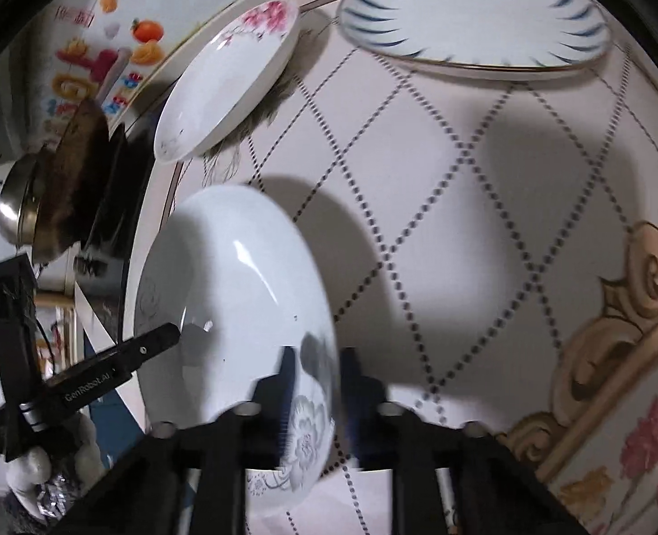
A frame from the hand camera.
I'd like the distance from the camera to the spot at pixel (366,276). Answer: around 123 millimeters
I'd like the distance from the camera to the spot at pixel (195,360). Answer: around 170 millimeters
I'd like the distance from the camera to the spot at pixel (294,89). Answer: around 171 millimeters
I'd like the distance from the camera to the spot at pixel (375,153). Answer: around 130 millimeters
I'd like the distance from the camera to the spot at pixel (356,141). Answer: around 137 millimeters
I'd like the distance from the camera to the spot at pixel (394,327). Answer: around 113 millimeters
